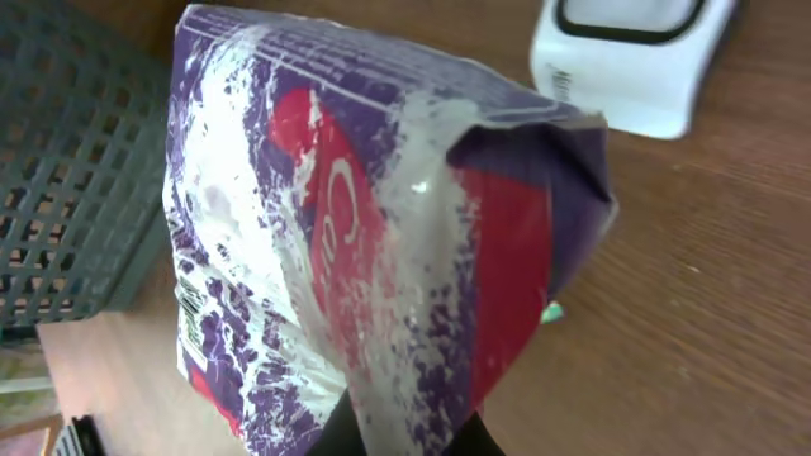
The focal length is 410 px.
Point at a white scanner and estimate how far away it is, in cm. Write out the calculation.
Location: (629, 57)
Edges: (530, 69), (706, 69)
Span in the image = 706 - 530 = 176 px
Actual span ~ 8.9 cm
Distance = focal length * actual span / span in the image = 410 * 8.9 / 176 = 20.7 cm
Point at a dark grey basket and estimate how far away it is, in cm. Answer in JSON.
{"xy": [63, 165], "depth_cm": 42.5}
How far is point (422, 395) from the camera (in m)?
0.067
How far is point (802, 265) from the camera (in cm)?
20.1
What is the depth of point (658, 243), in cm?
23.7
